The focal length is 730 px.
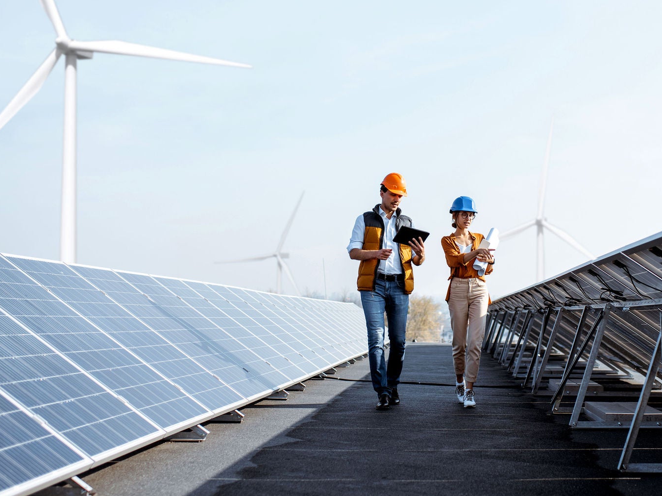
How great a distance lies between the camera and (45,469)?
4558 mm

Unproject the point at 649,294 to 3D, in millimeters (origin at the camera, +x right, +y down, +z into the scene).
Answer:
(2978, 442, 6610)

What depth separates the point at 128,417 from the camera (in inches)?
233

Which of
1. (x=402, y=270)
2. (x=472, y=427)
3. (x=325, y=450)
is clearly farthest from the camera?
(x=402, y=270)

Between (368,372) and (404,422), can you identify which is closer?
(404,422)

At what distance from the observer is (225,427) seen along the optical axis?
26.1ft

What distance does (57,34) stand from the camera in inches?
832

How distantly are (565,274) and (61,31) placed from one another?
17.3 meters

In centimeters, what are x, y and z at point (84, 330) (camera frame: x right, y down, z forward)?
(-231, 77, 716)

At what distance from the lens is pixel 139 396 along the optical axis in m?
6.47

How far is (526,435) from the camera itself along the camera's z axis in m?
7.74

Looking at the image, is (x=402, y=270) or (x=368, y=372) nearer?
(x=402, y=270)

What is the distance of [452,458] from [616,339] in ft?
19.3

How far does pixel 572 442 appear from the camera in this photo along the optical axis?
732 cm

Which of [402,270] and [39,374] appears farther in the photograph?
[402,270]

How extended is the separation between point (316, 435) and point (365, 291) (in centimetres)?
257

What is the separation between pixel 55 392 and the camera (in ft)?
18.3

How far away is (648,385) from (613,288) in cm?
181

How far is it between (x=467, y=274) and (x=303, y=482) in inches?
202

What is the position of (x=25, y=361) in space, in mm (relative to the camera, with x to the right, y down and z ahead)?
(-2274, 843, 5730)

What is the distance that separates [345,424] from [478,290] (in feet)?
9.54

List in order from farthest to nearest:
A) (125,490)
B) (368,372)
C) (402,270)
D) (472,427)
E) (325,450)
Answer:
(368,372) > (402,270) > (472,427) > (325,450) > (125,490)

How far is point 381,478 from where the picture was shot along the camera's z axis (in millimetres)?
5612
